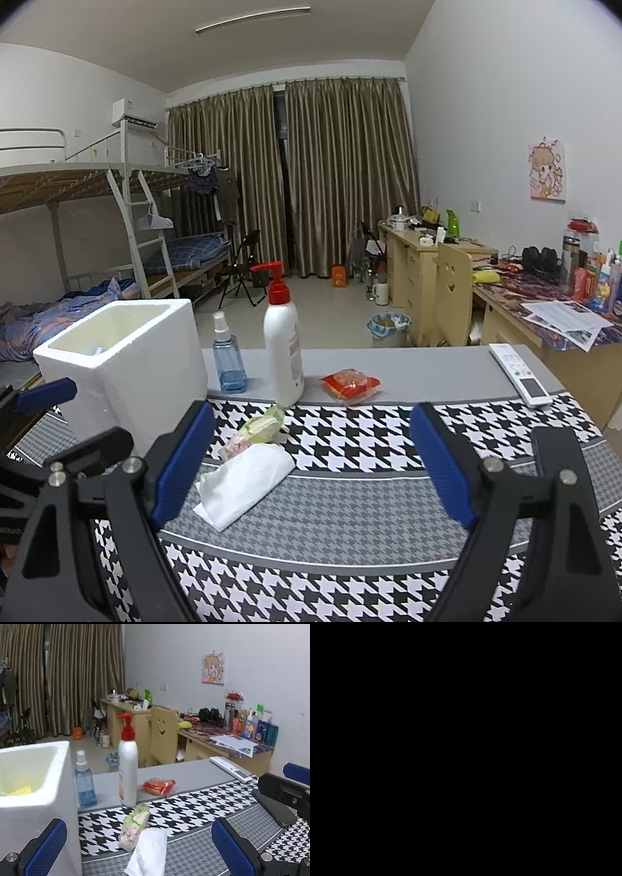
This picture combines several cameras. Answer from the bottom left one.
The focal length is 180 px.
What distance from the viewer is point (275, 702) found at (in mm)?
1011

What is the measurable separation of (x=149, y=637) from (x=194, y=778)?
2760mm

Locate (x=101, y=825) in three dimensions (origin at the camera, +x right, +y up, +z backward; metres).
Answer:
(-0.105, -0.147, -0.311)

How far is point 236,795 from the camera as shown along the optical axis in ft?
1.474

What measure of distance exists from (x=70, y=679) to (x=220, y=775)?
3566mm

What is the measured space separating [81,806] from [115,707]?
219.6cm

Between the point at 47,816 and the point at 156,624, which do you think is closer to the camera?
the point at 47,816

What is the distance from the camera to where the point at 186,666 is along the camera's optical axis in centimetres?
182.0

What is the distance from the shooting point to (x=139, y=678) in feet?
9.709

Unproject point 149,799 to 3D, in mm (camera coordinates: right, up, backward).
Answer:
(-12, -118, -409)

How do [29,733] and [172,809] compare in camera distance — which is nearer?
[172,809]

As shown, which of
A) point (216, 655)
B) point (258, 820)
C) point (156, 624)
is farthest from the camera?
point (156, 624)

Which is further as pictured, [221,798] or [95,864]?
[221,798]

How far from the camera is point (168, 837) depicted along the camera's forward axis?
29.9 centimetres

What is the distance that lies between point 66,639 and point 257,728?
369.2cm

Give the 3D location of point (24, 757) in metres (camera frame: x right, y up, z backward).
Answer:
(-0.222, -0.007, -0.242)

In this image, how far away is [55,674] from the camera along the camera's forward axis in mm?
2931

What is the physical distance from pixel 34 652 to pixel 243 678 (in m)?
3.654

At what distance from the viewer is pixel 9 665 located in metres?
2.338

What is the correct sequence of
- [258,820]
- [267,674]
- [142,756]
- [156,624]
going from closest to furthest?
[258,820]
[267,674]
[142,756]
[156,624]

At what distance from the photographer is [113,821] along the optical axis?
1.074ft

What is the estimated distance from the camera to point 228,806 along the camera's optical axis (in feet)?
1.318

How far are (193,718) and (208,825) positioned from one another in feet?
4.082
